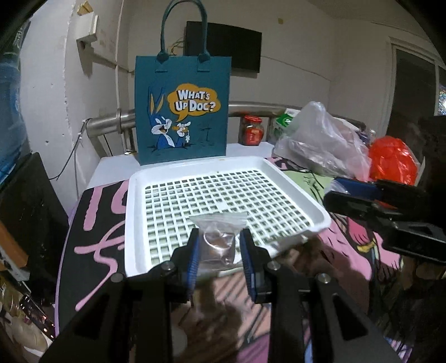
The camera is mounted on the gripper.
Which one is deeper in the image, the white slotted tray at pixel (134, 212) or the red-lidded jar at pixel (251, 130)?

The red-lidded jar

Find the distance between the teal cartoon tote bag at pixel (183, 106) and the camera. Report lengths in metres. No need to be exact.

0.41m

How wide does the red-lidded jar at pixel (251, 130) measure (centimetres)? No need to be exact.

9cm

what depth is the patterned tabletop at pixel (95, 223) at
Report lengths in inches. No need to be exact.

10in

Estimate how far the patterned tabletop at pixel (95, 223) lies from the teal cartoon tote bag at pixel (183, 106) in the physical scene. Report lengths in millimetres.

351mm

